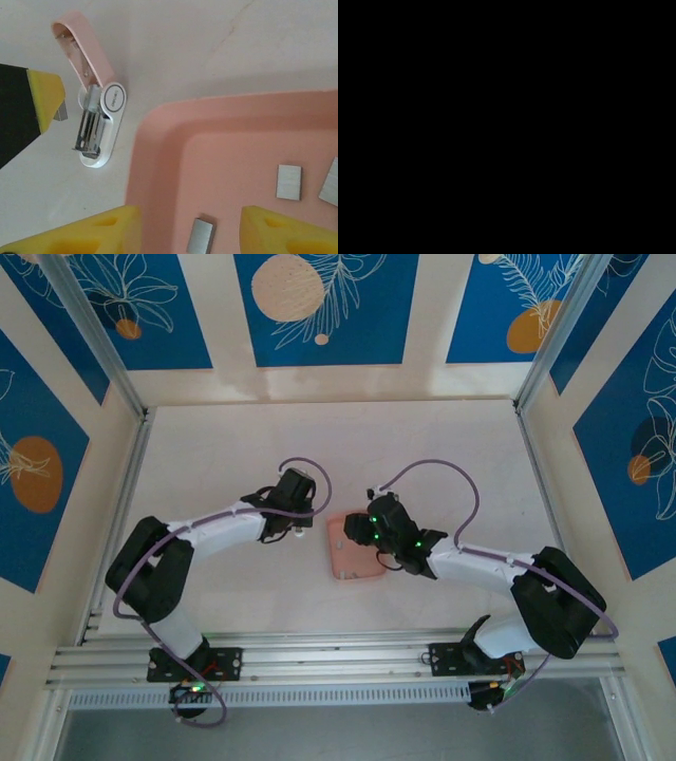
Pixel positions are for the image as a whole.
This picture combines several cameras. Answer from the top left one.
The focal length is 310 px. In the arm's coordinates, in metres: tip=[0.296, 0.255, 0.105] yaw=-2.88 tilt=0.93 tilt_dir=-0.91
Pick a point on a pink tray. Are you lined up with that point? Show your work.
Pink tray: at (267, 110)
Spot straight below the gripper: (267, 224)
Gap right in the image ≈ 0.013 m
Gap up in the image ≈ 0.053 m
Image right, in the arm's axes = (cos(yaw), sin(yaw)) = (cos(-2.88), sin(-2.88)) = (-0.966, -0.259)
Image up, in the arm's axes = (-sin(yaw), cos(yaw)) = (0.259, -0.966)
Move = gap right × image right + gap up × image up = 0.013 × (-0.966, -0.259) + 0.053 × (0.259, -0.966) = (0.001, -0.055) m
Goal = tip + move = (0.296, 0.255) + (0.001, -0.055) = (0.297, 0.200) m
Length of the move = √(0.001² + (-0.055)²) = 0.055 m
Lined up (within 0.02 m)? 0.055 ≥ 0.02, so no
